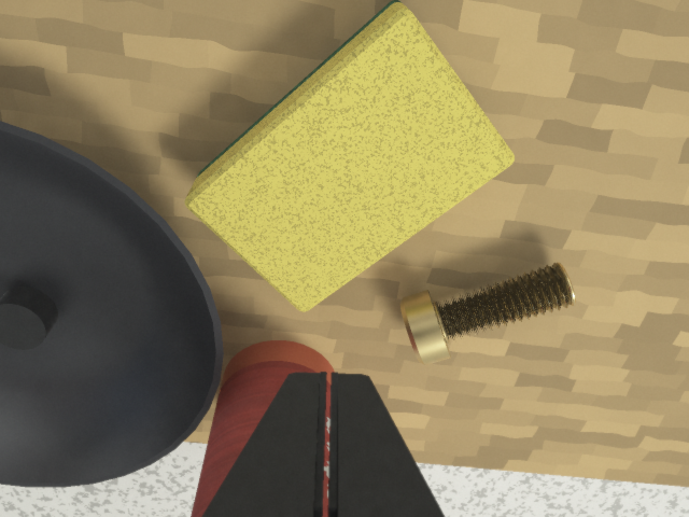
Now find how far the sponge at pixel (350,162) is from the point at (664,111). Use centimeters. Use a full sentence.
A straight line from the point at (664,111) to the sponge at pixel (350,162) would be 12.5cm long.

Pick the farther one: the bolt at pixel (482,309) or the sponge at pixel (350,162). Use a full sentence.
From the camera's viewpoint, the farther of the bolt at pixel (482,309) and the sponge at pixel (350,162) is the bolt.

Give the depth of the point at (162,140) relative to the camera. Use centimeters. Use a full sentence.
The estimated depth of the point at (162,140) from the camera is 21.9cm.

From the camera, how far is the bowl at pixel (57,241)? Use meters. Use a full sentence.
The bowl at pixel (57,241) lies at roughly 0.235m from the camera.

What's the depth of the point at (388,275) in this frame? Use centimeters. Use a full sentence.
From where the picture was taken, the point at (388,275) is about 25.3cm away.

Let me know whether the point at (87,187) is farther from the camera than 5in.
Yes

